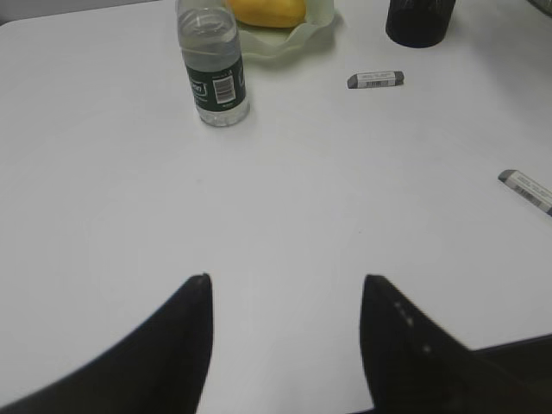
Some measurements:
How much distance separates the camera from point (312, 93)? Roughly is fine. ~51 cm
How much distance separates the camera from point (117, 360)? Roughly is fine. ~8 cm
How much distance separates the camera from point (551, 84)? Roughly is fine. ~50 cm
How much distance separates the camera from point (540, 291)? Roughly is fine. ~35 cm
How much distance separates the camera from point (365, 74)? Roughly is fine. ~51 cm
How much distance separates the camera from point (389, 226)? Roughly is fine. ~40 cm
